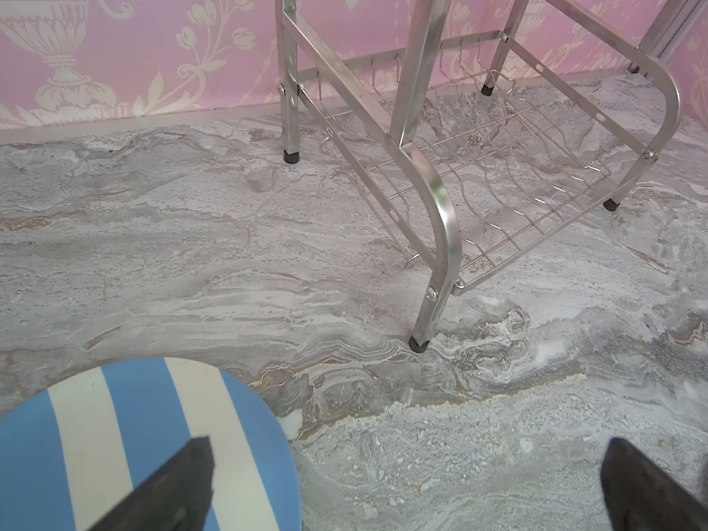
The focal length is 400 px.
Question: What forward advance puts the fingertips level with the blue-striped plate @ [24, 469]? Reply in plain English.
Answer: That'd be 9.3 centimeters.

Question: To point the jaws dead-on at the blue-striped plate @ [24, 469], how much should they move horizontally and vertically in the end effector's frame? Reply in plain English.
Answer: Move 22.2 centimeters to the left and 13.4 centimeters down to align with the blue-striped plate @ [24, 469].

